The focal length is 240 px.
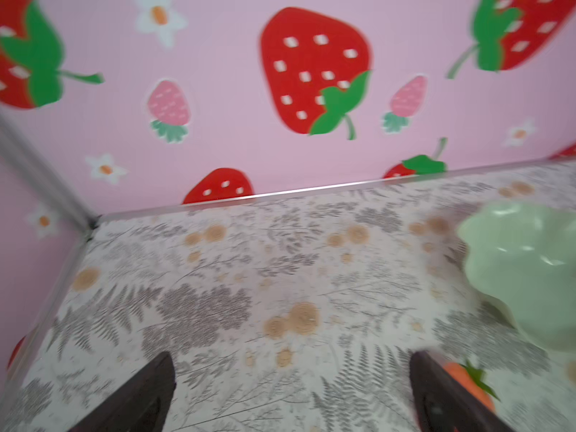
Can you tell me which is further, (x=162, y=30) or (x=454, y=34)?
(x=454, y=34)

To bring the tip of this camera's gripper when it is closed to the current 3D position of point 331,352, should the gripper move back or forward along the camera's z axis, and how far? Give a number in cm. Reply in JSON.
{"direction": "forward", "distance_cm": 20.8}

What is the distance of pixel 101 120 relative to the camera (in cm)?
35.0

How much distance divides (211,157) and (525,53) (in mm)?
530

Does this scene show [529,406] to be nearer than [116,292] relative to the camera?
Yes

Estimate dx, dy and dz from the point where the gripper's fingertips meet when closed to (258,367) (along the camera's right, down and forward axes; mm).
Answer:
(-39, 123, 206)

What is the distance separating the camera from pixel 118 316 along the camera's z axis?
1.180 ft

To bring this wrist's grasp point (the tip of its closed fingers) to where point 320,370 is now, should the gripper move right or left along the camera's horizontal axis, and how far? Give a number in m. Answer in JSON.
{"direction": "right", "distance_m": 0.038}

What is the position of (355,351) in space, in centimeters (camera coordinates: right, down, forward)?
(8.6, 16.1, 29.8)

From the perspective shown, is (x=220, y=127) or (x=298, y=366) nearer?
(x=298, y=366)

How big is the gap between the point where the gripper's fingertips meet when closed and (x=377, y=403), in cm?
24.3

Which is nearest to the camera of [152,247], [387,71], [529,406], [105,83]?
[529,406]

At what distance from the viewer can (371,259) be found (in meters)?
0.379

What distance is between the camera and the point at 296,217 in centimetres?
45.1

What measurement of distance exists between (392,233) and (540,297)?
0.661 feet

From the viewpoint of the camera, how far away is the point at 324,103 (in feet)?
1.263

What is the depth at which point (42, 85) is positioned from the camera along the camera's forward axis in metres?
0.313

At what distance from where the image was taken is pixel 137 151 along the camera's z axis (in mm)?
388

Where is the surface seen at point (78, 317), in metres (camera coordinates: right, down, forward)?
(-0.311, 0.141, 0.365)

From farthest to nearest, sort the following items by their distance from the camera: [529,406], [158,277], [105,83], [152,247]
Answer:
[152,247] > [158,277] > [105,83] > [529,406]

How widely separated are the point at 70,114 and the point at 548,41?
28.02 inches

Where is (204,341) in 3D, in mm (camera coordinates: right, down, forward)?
(-112, 158, 325)

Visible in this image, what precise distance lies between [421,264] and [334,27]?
0.337 m

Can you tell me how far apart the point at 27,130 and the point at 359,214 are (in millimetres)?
504

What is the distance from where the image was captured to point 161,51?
1.017 ft

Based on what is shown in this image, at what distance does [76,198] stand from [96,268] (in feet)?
0.372

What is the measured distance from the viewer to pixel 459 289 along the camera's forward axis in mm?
334
